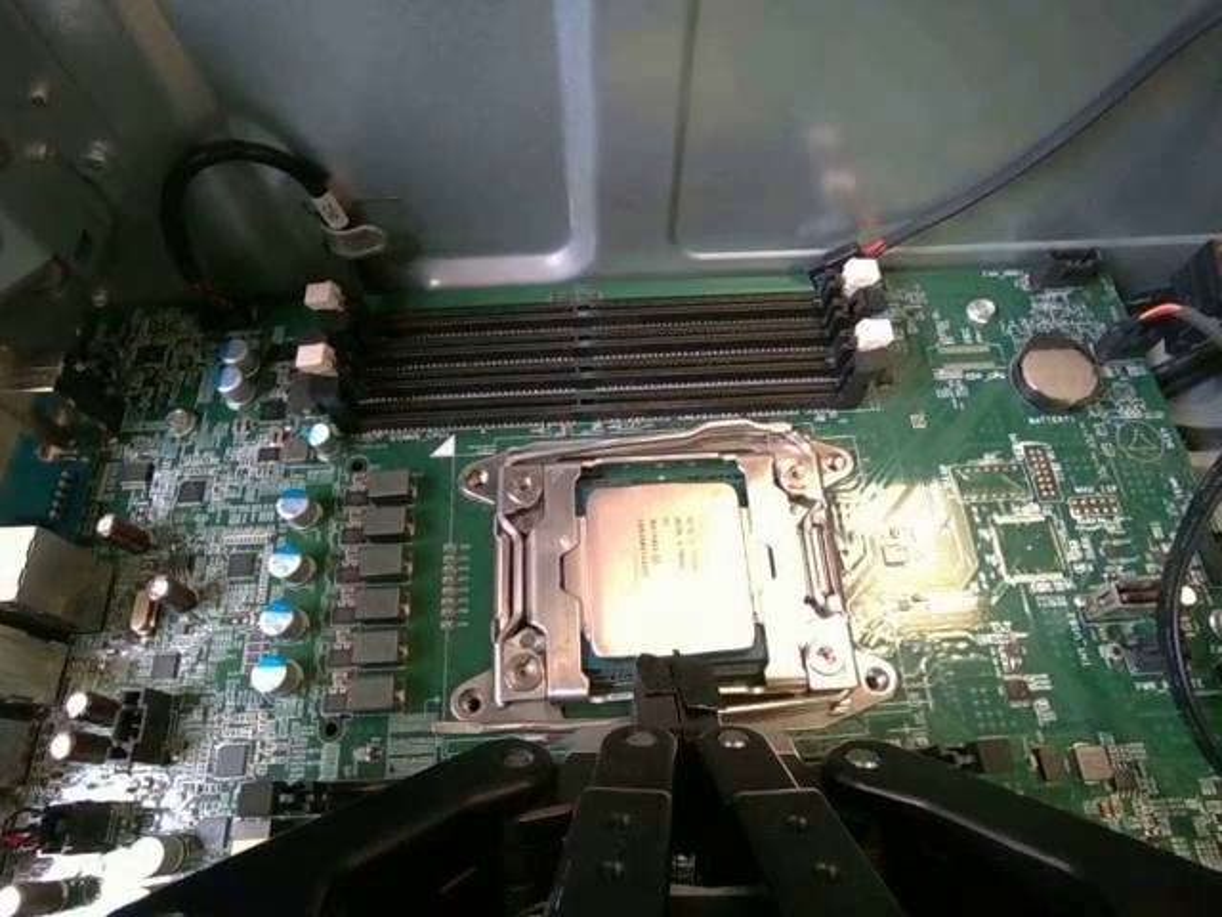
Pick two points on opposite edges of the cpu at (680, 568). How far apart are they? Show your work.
Physical size ≈ 4.0 cm
Edges: (580, 572), (744, 566)
Apparent size = sqrt((744 - 580)^2 + (572 - 566)^2) = 164 px
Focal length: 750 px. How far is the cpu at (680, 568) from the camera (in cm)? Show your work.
Distance = focal length * physical size / apparent size = 750 * 4.0 / 164 = 18.3 cm
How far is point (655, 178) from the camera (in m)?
0.195
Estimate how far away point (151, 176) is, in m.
0.184
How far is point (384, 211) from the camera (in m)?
0.205
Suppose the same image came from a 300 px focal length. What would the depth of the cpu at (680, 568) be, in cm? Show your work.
Distance = focal length * physical size / apparent size = 300 * 4.0 / 164 = 7.3 cm
